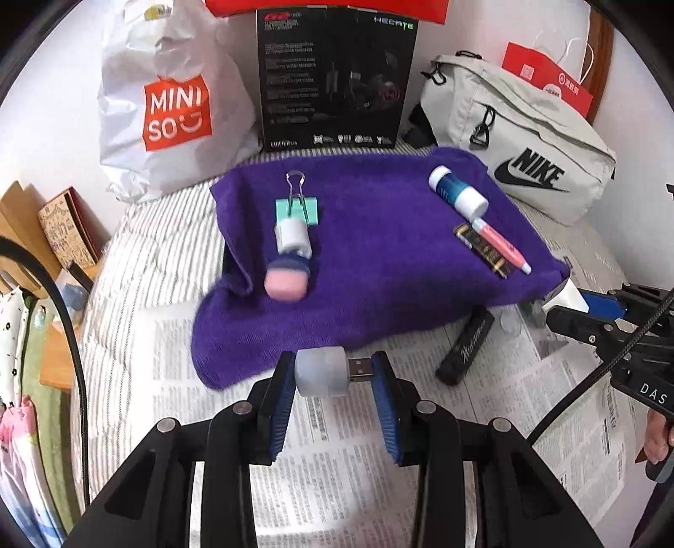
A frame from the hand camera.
[request] Please verify whether the lens is less than 50 cm from the purple towel located at (379,253). Reply YES or NO.
[reply] YES.
[request] Please verify whether the lens is less than 10 cm from the black tube located at (466,350). Reply YES or NO.
[reply] NO.
[request] Please verify whether the lens is less than 40 cm from the Miniso bag located at (169,106). Reply YES or NO.
[reply] YES.
